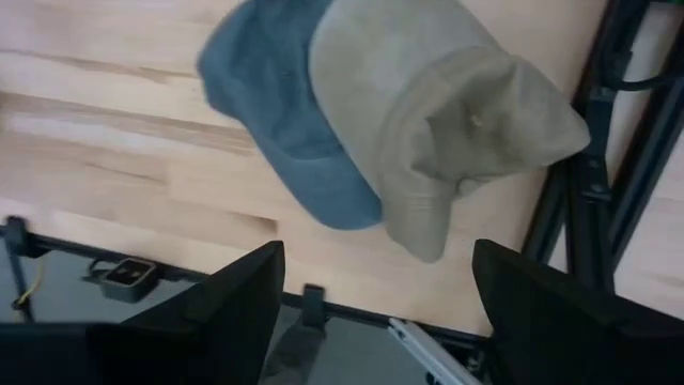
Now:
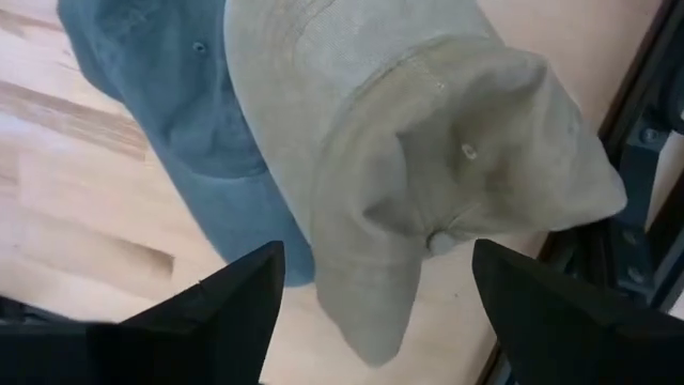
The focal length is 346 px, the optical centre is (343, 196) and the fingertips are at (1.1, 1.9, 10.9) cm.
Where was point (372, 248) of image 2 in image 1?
[417, 187]
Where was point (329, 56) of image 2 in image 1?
[379, 74]
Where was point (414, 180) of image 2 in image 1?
[441, 145]
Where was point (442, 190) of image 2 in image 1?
[463, 148]
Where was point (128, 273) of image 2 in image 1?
[245, 236]
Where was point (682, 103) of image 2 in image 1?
[622, 70]
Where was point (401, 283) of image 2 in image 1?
[440, 210]
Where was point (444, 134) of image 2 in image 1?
[457, 112]
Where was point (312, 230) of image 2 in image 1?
[378, 183]
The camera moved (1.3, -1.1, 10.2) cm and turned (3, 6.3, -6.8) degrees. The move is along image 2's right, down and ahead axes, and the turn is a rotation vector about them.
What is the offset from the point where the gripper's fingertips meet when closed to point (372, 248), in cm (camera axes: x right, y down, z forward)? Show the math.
In image 1: (417, 187)
Lens distortion: small
Corrected for the turn = (417, 187) rotated by (-3, -6.3, 6.8) degrees = (378, 212)
Shift in y = 212 - 248 = -36 px
Pixels from centre = 212 - 196 = 16 px
Depth = (focal length * move down - pixels from centre * move ahead) / shift = (346 * (-1.1) - 16 * 10.2) / (-36) = (-380.6 - 163.2) / (-36) = -543.8 / (-36) = 15.1 cm
Right of the camera = (x - centre x) * depth / focal length = (372 - 343) * 15.1 / 346 = 1.3 cm
Down from the camera = (y - centre y) * depth / focal length = (248 - 196) * 15.1 / 346 = 2.3 cm
From the fingertips = (right, down, depth) - fingertips = (1.3, 2.3, 15.1) - (1.1, 1.9, 10.9) = (0.2, 0.4, 4.2) cm
Would closing now pinch that exact spot? no
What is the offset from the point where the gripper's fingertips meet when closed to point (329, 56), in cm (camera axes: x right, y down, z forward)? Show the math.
In image 1: (379, 74)
Lens distortion: small
Corrected for the turn = (379, 74) rotated by (-3, -6.3, 6.8) degrees = (353, 98)
Shift in y = 98 - 56 = 42 px
Pixels from centre = 98 - 196 = -98 px
Depth = (focal length * move down - pixels from centre * move ahead) / shift = (346 * (-1.1) - (-98) * 10.2) / 42 = (-380.6 - (-999.6)) / 42 = 619 / 42 = 14.7 cm
Right of the camera = (x - centre x) * depth / focal length = (329 - 343) * 14.7 / 346 = -0.6 cm
Down from the camera = (y - centre y) * depth / focal length = (56 - 196) * 14.7 / 346 = -5.9 cm
From the fingertips = (right, down, depth) - fingertips = (-0.6, -5.9, 14.7) - (1.1, 1.9, 10.9) = (-1.7, -7.8, 3.8) cm
Would closing now pinch that exact spot? no
